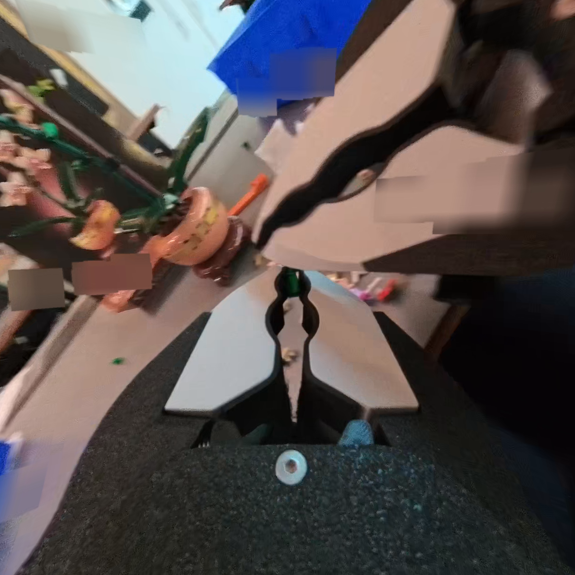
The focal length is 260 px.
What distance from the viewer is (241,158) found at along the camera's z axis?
1.437ft

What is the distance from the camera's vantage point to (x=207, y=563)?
0.039 meters

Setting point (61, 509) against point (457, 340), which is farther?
point (457, 340)

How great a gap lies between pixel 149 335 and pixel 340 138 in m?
0.342

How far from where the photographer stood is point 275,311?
98 mm

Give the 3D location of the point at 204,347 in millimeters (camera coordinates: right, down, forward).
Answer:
(-26, 19, 82)

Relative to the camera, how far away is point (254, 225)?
1.005ft

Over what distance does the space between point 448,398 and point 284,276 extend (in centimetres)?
7.7

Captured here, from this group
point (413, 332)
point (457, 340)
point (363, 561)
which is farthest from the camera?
point (457, 340)

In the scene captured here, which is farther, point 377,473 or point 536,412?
point 536,412

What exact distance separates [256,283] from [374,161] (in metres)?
0.064

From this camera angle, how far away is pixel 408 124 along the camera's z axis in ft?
0.230

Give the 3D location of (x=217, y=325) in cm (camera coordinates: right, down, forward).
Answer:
(-2.4, 1.3, 9.0)

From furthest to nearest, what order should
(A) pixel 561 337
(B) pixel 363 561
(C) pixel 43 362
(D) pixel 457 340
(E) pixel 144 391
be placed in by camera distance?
(C) pixel 43 362 > (D) pixel 457 340 > (A) pixel 561 337 > (E) pixel 144 391 > (B) pixel 363 561

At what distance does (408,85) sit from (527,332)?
0.775 feet

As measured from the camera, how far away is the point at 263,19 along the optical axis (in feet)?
0.999

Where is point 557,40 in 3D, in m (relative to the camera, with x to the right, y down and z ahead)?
(0.052, -0.047, 0.049)

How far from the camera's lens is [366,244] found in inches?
3.02

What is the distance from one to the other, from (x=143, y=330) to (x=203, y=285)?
12.1 centimetres

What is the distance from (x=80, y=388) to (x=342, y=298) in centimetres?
45.9

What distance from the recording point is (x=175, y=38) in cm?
375.0

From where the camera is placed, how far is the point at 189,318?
0.297m

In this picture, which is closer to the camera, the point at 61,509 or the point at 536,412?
the point at 61,509
